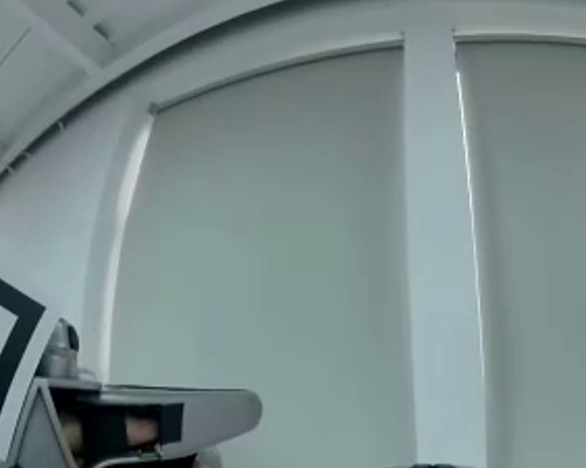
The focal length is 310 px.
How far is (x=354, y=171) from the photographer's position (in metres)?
1.294

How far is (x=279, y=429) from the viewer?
1075mm

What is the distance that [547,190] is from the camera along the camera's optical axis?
2.983 ft

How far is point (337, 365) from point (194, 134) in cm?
144.1

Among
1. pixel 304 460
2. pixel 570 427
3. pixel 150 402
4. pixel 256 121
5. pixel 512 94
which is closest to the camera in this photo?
pixel 150 402

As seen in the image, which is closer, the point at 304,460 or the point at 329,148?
the point at 304,460

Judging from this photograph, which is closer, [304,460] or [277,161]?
[304,460]

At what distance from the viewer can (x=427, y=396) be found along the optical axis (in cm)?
74.9

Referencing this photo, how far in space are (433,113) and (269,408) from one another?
4.118 ft

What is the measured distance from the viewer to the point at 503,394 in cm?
75.2

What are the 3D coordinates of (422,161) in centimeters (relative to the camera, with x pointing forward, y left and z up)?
(102.5, -41.7, 26.4)

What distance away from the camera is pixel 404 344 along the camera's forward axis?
966 mm

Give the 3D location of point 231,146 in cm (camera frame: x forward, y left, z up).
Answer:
(166.5, 30.6, 42.2)

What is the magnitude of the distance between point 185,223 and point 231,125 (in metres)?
0.529

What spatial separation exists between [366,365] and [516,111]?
1189 millimetres

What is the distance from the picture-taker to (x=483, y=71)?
122.0 cm

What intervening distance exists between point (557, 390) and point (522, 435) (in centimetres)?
20.0

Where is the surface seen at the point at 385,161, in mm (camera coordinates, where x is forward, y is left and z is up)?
(1249, -348, 301)

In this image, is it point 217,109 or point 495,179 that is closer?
point 495,179

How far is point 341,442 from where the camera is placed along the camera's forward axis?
0.951 m

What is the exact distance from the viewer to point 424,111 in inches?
43.32

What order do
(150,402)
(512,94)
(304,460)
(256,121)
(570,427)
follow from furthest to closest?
(256,121)
(512,94)
(304,460)
(570,427)
(150,402)

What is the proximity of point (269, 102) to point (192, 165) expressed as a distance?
487mm
